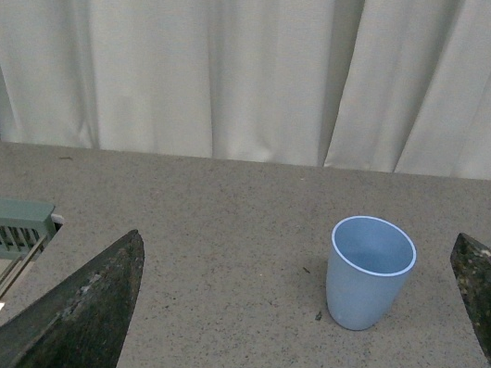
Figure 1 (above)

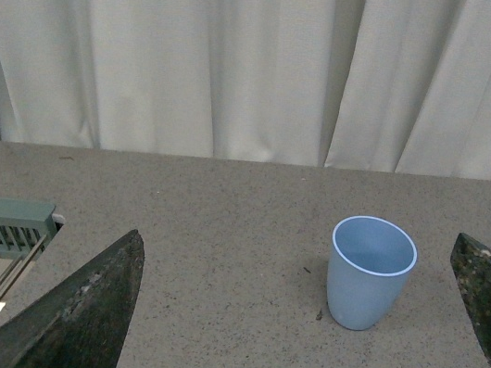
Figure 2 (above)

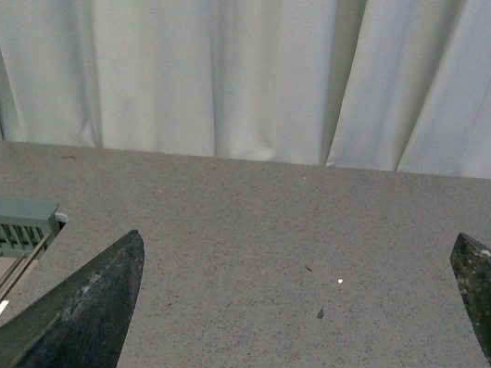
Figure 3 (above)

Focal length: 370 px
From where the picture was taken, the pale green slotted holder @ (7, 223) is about 50.5 centimetres away.
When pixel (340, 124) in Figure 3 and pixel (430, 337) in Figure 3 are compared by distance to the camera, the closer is pixel (430, 337) in Figure 3.
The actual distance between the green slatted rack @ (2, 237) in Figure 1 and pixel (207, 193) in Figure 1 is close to 28.3 centimetres.
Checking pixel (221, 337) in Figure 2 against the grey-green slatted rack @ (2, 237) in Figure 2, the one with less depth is pixel (221, 337) in Figure 2.
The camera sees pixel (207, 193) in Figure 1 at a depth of 57.9 centimetres.
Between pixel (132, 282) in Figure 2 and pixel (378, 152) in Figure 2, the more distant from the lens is pixel (378, 152) in Figure 2.
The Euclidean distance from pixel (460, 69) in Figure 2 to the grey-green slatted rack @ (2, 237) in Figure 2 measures 69.3 centimetres.
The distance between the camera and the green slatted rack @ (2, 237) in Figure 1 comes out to 51.1 centimetres.
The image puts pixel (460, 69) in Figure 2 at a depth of 53.2 centimetres.
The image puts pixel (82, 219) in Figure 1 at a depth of 52.2 centimetres.
